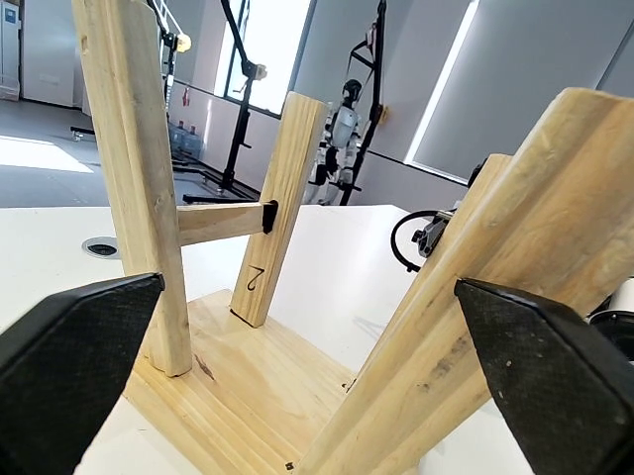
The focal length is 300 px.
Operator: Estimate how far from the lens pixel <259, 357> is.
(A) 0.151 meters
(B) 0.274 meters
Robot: B
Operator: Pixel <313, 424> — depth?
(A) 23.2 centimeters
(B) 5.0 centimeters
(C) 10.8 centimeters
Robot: A
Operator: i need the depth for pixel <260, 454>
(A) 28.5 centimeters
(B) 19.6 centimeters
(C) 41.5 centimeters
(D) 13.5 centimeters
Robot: B
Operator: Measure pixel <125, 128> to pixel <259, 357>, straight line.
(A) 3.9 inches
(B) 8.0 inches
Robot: B
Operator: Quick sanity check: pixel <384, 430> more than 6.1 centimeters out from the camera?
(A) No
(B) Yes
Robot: B
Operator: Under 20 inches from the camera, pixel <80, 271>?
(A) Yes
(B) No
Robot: A
